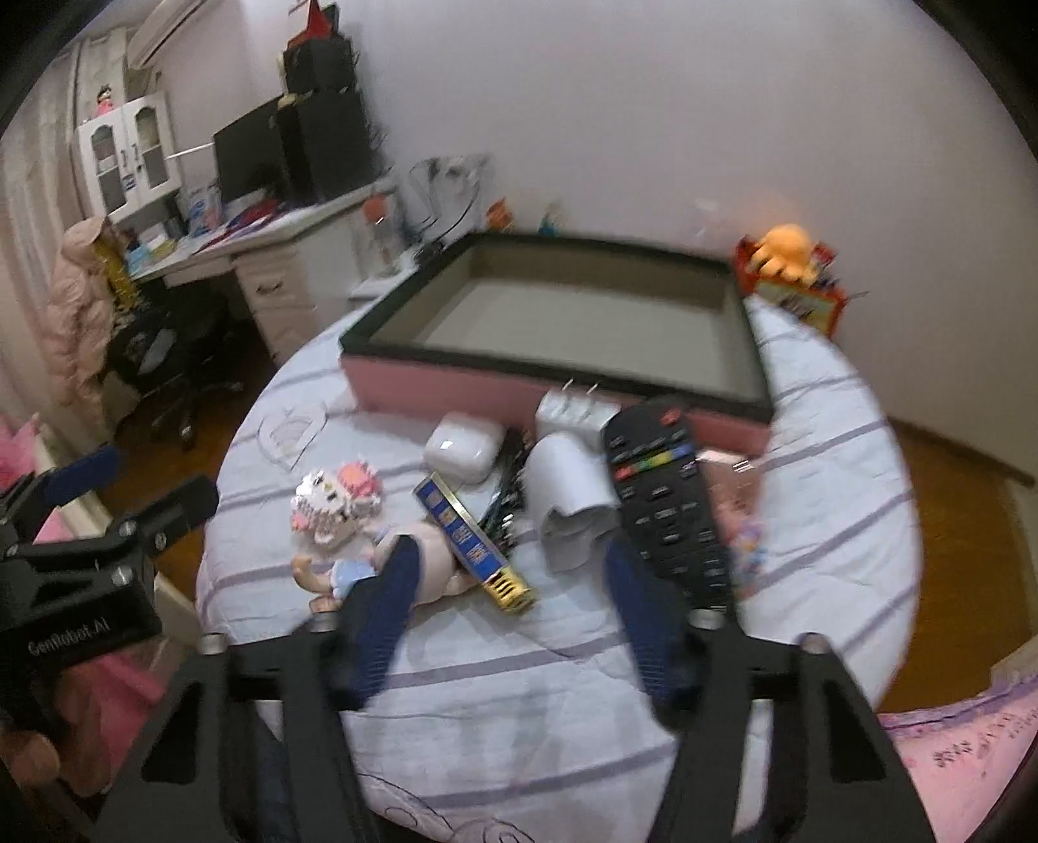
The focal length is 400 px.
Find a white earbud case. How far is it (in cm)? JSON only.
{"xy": [461, 447], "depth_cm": 23.3}
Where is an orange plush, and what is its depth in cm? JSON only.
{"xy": [786, 249], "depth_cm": 77.3}
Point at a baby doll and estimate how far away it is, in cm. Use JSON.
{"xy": [437, 564], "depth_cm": 17.3}
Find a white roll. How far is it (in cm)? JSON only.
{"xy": [569, 502], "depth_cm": 16.6}
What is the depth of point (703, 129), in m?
0.754
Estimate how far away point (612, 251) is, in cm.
36.3
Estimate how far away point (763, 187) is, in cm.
80.2
